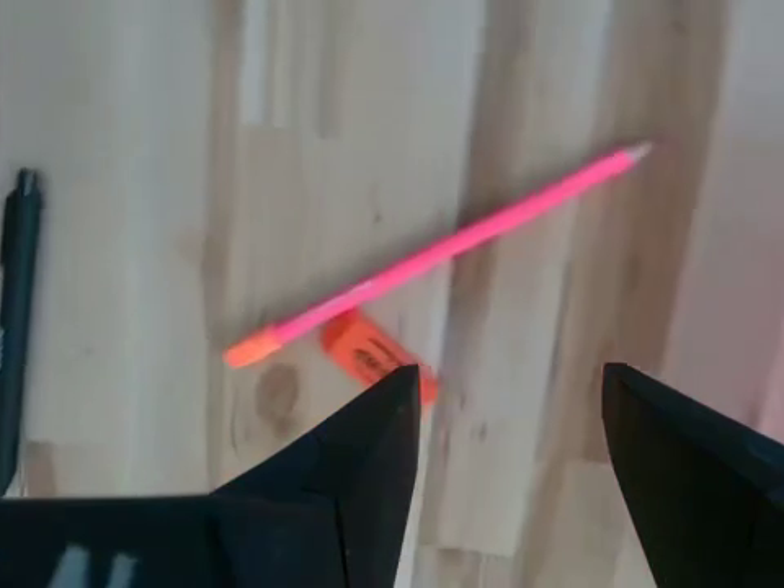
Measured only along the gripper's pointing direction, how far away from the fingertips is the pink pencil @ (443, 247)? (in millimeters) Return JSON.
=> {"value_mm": 102}
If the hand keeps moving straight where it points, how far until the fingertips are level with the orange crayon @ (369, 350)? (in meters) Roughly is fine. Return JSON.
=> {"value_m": 0.09}
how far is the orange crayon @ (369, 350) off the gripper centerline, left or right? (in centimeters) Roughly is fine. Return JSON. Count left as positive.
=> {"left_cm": 5}
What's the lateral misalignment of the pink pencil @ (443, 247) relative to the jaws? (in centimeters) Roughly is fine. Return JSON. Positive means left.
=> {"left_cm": 2}
